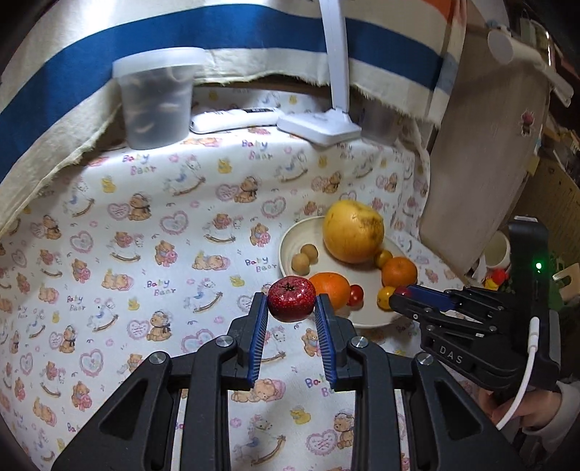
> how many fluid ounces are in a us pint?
16 fluid ounces
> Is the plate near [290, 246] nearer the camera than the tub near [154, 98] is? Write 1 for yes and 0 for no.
0
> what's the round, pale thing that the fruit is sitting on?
a plate
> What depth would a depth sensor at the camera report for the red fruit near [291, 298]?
11.5 cm
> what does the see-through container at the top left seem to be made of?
clear plastic
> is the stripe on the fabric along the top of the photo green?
no, the stripe on that fabric is blue.
